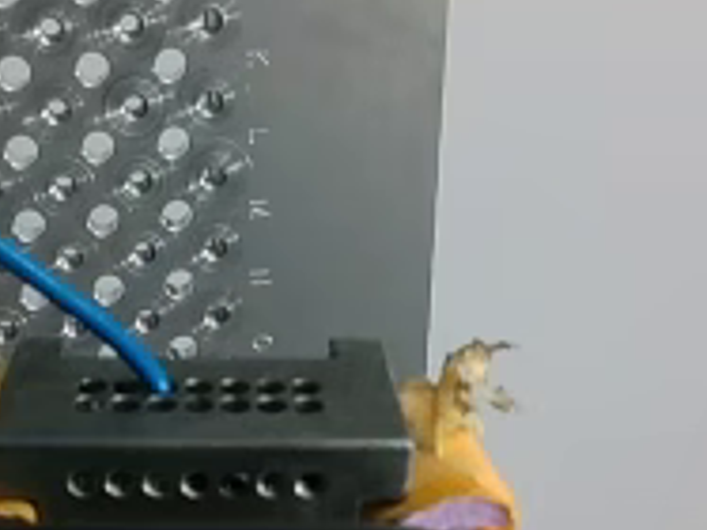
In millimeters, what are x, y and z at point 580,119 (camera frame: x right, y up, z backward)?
(78, 50, -419)

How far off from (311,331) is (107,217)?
0.227ft

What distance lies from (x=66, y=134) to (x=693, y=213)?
0.24 metres

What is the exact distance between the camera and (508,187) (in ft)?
1.38

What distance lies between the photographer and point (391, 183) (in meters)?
0.33

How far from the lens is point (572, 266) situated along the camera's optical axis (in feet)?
1.44

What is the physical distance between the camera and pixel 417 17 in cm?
31.0

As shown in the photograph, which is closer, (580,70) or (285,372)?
(285,372)

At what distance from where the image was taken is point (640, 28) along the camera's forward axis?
1.344 feet

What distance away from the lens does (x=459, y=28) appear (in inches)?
15.53

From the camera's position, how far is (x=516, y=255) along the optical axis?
432 millimetres

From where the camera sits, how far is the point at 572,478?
474 millimetres

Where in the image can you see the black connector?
(190, 418)

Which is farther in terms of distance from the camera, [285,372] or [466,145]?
[466,145]

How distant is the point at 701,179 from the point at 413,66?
0.541ft

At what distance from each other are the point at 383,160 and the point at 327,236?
0.03 m

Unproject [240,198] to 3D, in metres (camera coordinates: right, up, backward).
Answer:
(-0.031, 0.018, -0.317)

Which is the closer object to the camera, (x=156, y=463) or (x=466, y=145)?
(x=156, y=463)
